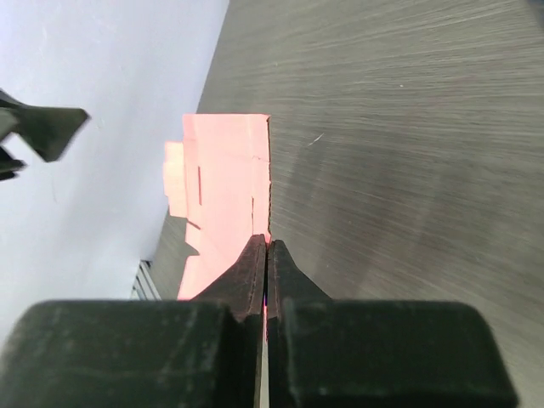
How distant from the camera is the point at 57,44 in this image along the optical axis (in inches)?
24.29

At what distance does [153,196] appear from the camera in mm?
792

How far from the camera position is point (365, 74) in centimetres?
34.2

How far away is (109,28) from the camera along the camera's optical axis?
2.136ft

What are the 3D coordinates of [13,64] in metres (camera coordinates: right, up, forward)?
(-0.468, 0.251, 0.594)

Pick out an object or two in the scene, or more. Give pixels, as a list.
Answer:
- sheet (225, 183)

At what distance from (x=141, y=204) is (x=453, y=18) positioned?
0.703 m

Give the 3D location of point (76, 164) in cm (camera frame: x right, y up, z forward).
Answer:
(-41.1, 8.2, 68.9)

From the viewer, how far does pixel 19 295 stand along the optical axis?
703mm

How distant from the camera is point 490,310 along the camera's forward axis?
0.213m

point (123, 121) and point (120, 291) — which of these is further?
point (120, 291)

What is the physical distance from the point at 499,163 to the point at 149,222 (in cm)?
73.9

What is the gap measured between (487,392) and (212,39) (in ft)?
2.766

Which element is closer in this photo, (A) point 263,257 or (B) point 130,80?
(A) point 263,257

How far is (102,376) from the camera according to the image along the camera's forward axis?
0.030 meters

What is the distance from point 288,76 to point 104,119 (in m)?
0.441

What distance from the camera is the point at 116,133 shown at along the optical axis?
712 millimetres

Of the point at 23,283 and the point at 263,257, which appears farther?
the point at 23,283
